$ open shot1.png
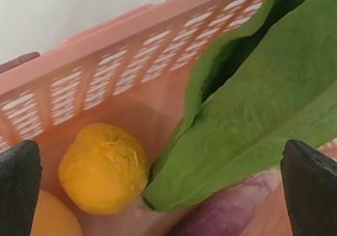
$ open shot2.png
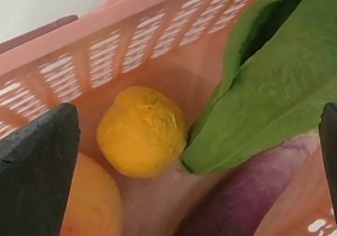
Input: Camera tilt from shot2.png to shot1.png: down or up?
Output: up
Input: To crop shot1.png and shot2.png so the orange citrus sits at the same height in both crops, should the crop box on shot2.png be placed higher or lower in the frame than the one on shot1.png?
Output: higher
